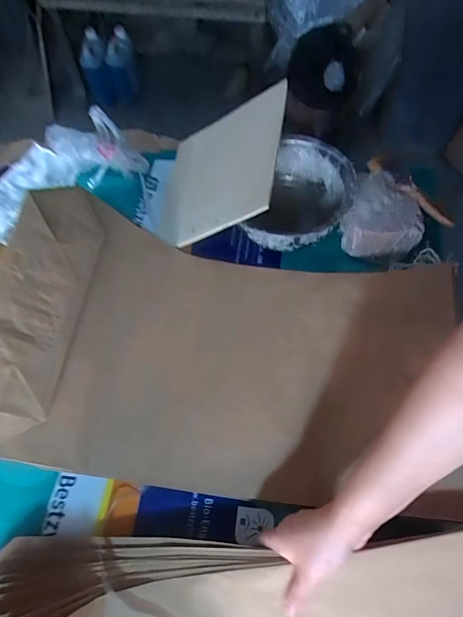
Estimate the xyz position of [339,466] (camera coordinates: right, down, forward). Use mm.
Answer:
(139, 209, 461)

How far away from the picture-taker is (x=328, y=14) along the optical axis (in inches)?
80.11

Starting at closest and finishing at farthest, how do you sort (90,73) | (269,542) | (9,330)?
(269,542), (9,330), (90,73)

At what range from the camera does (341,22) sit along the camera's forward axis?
6.639 ft

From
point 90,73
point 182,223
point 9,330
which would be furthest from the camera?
point 90,73

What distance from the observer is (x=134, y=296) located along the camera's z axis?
564mm

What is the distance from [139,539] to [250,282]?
1.320ft

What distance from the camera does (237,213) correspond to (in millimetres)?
609

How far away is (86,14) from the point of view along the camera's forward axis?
224.1 centimetres

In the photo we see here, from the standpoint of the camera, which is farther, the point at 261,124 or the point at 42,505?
the point at 261,124

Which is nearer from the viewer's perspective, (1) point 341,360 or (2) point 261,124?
(1) point 341,360

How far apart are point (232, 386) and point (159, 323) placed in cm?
13.8

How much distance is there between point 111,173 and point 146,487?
0.611 m

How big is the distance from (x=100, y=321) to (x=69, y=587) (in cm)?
31.5

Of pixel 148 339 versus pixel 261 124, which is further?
pixel 261 124

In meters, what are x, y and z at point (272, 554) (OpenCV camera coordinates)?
(0.042, 0.260, 0.356)

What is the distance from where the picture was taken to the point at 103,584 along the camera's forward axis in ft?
1.206

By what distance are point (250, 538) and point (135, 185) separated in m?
0.682

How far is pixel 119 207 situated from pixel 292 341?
440mm

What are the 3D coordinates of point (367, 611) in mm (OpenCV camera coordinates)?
(134, 302, 322)

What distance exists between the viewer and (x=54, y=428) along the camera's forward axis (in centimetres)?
44.5

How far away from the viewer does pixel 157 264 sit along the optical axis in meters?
0.611

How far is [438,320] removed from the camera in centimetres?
51.1
